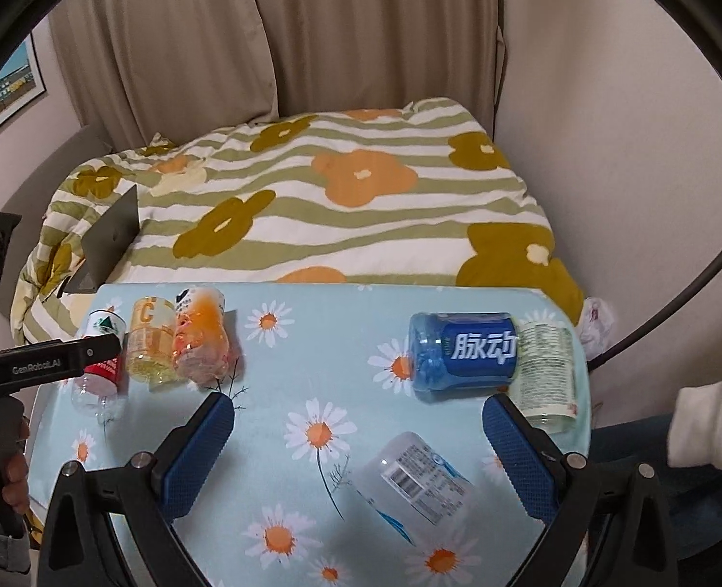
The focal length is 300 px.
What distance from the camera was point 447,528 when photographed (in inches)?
5.38

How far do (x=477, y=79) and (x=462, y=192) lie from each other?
832mm

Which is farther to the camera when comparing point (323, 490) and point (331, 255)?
point (331, 255)

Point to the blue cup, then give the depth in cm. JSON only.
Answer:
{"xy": [463, 355], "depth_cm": 20.9}

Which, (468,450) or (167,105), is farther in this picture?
(167,105)

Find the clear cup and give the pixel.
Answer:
[415,480]

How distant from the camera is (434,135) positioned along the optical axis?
918 millimetres

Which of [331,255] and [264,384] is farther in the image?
[331,255]

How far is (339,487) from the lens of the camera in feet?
0.672

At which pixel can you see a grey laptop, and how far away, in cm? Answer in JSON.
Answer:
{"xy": [111, 237], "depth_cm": 64.6}

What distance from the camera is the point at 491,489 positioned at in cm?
19.1

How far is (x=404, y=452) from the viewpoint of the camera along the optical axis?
17.0cm

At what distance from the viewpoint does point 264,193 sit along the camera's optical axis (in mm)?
729

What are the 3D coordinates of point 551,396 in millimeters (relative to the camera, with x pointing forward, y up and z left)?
(178, -74, -142)

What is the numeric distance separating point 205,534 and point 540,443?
0.910 feet

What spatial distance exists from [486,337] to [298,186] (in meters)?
0.645

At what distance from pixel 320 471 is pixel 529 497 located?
19.2cm

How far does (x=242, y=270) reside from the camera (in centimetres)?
58.3

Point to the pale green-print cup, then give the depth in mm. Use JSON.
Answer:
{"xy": [545, 369], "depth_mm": 192}

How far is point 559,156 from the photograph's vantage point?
69.0 centimetres

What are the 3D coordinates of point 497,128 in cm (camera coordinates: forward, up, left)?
(109.6, 75.8, -61.9)
